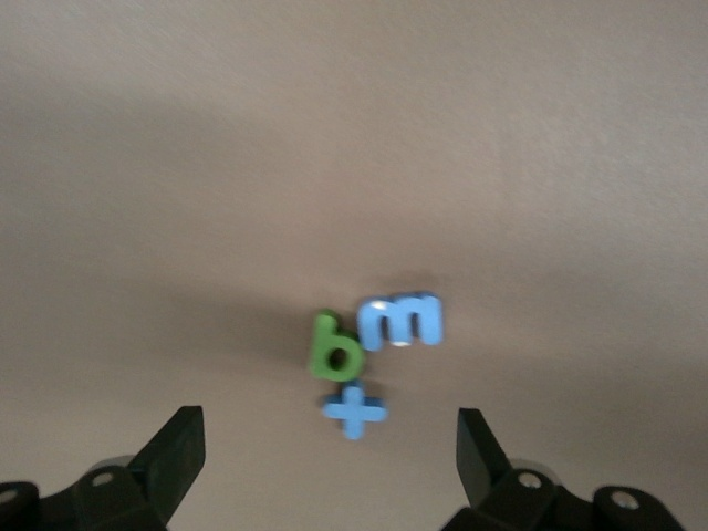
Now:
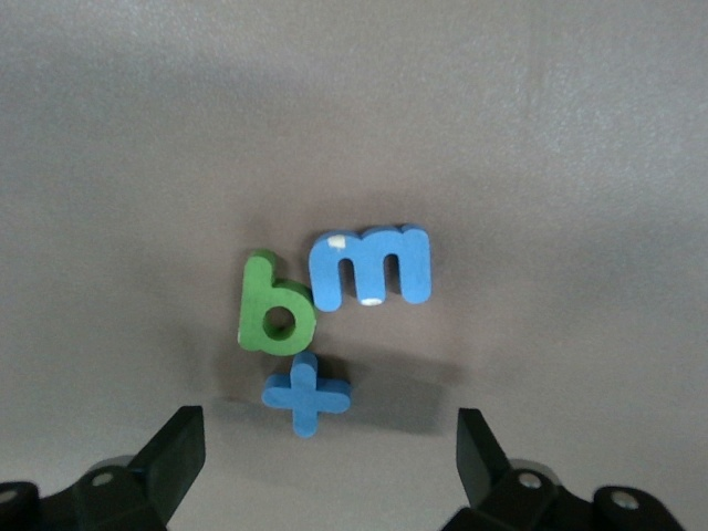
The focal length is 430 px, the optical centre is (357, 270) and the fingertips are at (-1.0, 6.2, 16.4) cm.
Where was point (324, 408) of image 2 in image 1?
[367, 418]
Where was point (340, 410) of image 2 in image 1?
[379, 420]
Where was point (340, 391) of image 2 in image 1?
[379, 405]
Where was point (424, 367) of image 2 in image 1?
[439, 389]
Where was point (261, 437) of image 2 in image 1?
[320, 439]
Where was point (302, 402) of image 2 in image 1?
[351, 413]
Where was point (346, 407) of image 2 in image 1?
[384, 417]
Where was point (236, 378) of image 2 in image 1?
[306, 397]
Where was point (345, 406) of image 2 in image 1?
[383, 417]
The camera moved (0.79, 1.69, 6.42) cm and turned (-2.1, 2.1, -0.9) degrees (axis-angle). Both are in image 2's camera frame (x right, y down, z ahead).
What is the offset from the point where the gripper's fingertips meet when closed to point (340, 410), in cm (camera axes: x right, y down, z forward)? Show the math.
Same point in image 1: (379, 420)
Lens distortion: small
With the camera's turn undone = (379, 420) rotated by (2.1, -2.1, 0.9) degrees = (361, 403)
Parallax in x = 361 - 340 = 21 px
Pixels from centre = 361 - 357 = 4 px
Depth = (focal length * move right - pixels from centre * move ahead) / parallax = (430 * 0.79 - 4 * 6.42) / 21 = (339.7 - 25.68) / 21 = 314.02 / 21 = 15.0 cm
Right of the camera = (x - centre x) * depth / focal length = (340 - 357) * 15.0 / 430 = -0.6 cm
Down from the camera = (y - centre y) * depth / focal length = (410 - 270) * 15.0 / 430 = 4.9 cm
From the fingertips = (right, down, depth) - fingertips = (-0.6, 4.9, 15.0) - (-1.0, 6.2, 16.4) = (0.4, -1.3, -1.4) cm
Between the fingers? maybe
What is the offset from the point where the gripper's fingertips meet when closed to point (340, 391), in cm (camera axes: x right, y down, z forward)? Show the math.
Same point in image 1: (379, 405)
Lens distortion: small
With the camera's turn undone = (379, 405) rotated by (2.1, -2.1, 0.9) degrees = (361, 388)
Parallax in x = 361 - 340 = 21 px
Pixels from centre = 361 - 357 = 4 px
Depth = (focal length * move right - pixels from centre * move ahead) / parallax = (430 * 0.79 - 4 * 6.42) / 21 = (339.7 - 25.68) / 21 = 314.02 / 21 = 15.0 cm
Right of the camera = (x - centre x) * depth / focal length = (340 - 357) * 15.0 / 430 = -0.6 cm
Down from the camera = (y - centre y) * depth / focal length = (391 - 270) * 15.0 / 430 = 4.2 cm
From the fingertips = (right, down, depth) - fingertips = (-0.6, 4.2, 15.0) - (-1.0, 6.2, 16.4) = (0.4, -2.0, -1.4) cm
Between the fingers? no
